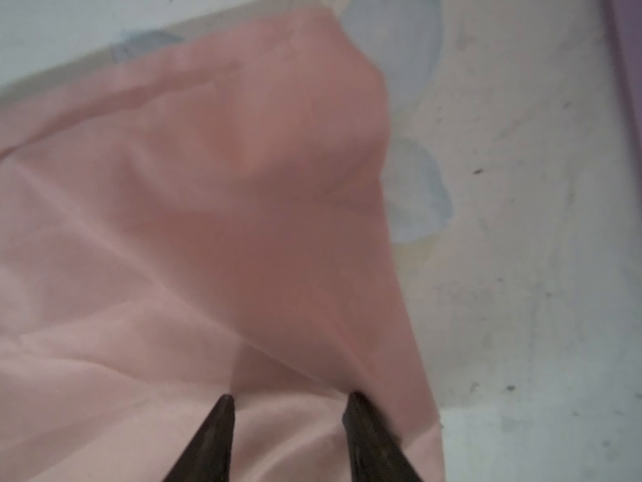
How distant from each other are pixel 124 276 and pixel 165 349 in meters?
0.029

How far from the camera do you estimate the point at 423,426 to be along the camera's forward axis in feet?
0.318

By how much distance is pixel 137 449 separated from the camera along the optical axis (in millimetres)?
96

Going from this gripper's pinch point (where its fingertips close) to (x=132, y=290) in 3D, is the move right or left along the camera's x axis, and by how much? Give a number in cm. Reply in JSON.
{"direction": "left", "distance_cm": 5.5}

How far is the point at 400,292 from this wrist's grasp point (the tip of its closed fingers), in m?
0.054

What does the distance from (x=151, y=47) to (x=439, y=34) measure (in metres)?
0.092

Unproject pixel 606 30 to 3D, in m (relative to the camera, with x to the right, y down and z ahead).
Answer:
(0.082, -0.057, 0.092)

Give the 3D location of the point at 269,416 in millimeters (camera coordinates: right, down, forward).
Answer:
(-19, 60, 95)

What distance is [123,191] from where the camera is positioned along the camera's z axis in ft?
0.279

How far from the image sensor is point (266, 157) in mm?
88

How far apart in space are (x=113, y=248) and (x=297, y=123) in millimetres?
74

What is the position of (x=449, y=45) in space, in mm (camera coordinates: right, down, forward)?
(38, -56, 91)

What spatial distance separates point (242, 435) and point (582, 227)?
13.2cm

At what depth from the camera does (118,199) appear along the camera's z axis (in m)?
0.085

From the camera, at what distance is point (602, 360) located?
100 millimetres

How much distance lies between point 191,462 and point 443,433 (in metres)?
0.086

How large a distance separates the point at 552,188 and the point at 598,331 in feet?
0.154

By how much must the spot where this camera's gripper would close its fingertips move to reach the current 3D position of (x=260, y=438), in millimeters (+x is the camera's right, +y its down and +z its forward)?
(-11, 13, 4)

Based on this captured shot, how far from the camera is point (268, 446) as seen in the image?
3.76 inches

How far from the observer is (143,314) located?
0.090 meters

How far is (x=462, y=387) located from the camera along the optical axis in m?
0.099

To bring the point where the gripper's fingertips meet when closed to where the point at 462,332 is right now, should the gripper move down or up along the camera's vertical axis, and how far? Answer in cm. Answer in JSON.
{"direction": "up", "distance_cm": 2.6}
